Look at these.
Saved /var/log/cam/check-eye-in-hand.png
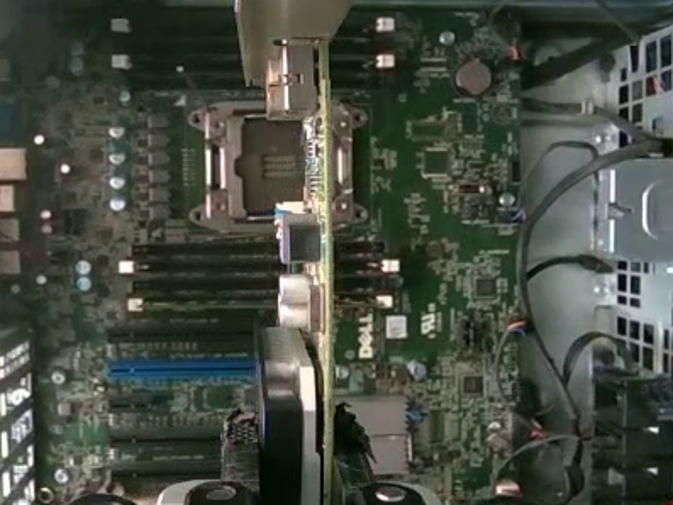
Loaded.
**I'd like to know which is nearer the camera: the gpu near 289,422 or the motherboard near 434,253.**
gpu

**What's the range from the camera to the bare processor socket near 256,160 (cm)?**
38.0

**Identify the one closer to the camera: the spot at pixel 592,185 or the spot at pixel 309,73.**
spot at pixel 309,73

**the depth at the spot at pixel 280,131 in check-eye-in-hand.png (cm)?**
38.2

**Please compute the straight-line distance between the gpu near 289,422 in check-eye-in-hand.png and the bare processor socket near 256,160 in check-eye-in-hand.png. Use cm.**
26.4

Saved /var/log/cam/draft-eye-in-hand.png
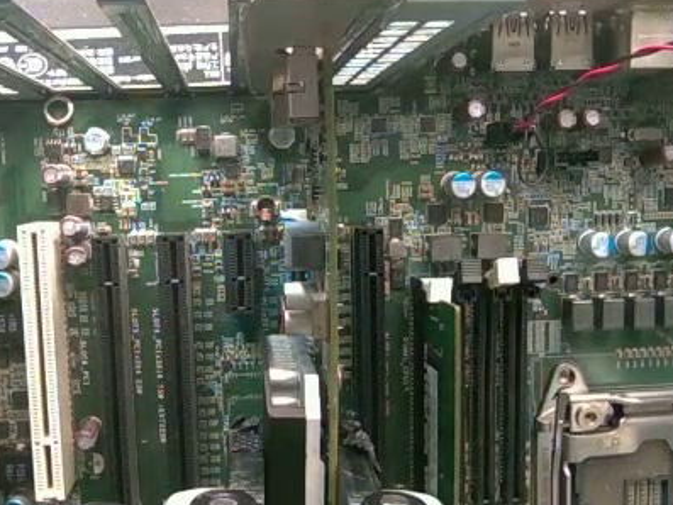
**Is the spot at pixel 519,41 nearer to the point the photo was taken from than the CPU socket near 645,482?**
Yes

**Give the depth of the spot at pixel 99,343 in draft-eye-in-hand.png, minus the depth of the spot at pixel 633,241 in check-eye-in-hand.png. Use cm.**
-12.5

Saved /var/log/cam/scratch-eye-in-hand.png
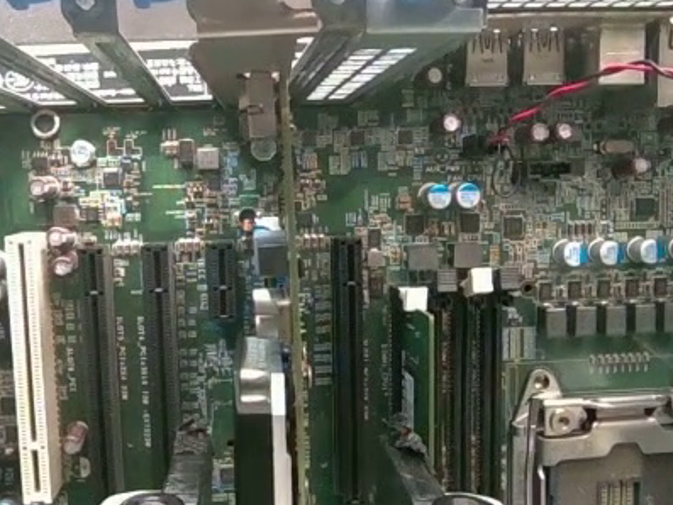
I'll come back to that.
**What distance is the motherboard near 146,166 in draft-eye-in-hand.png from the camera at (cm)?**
20.5

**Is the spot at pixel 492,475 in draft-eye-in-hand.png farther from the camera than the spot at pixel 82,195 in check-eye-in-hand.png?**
No

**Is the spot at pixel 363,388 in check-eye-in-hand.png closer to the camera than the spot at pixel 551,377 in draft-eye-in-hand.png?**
No

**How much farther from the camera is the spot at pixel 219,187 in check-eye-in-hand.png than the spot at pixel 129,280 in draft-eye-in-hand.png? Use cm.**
16.8

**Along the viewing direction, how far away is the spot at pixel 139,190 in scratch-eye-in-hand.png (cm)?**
21.1

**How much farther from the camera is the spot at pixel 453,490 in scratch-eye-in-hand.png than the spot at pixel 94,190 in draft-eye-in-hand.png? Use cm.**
3.1

